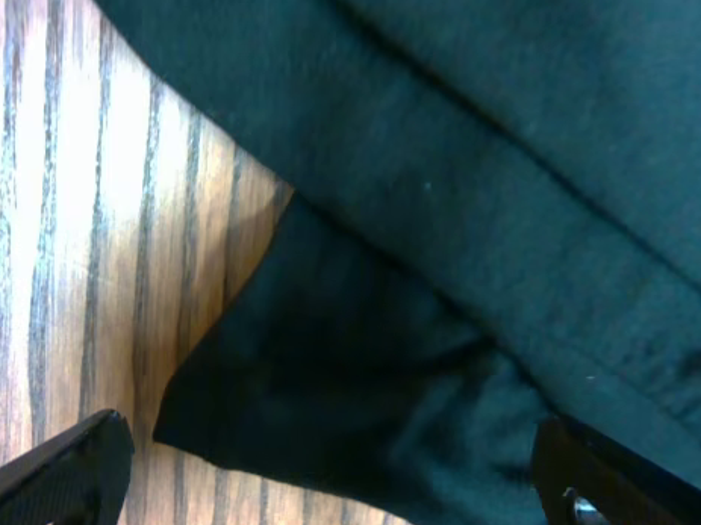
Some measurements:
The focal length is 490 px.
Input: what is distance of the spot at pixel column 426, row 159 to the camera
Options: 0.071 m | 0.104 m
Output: 0.104 m
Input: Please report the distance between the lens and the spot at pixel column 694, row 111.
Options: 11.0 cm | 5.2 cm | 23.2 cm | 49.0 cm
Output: 11.0 cm
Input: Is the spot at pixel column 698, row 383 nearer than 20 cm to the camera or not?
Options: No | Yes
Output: Yes
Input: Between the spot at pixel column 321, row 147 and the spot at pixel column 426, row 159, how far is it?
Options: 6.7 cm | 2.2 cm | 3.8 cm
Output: 2.2 cm
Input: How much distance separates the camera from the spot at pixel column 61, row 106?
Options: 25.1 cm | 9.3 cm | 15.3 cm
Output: 9.3 cm
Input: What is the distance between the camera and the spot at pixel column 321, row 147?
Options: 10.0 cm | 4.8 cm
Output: 10.0 cm
